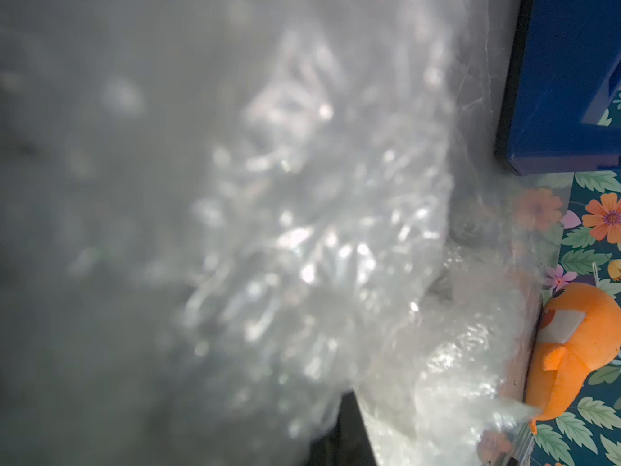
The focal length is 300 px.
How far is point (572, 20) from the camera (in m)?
0.18
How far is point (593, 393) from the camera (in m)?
0.56
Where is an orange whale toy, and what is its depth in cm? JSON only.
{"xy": [580, 334], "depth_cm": 42.2}
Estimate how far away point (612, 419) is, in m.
0.55
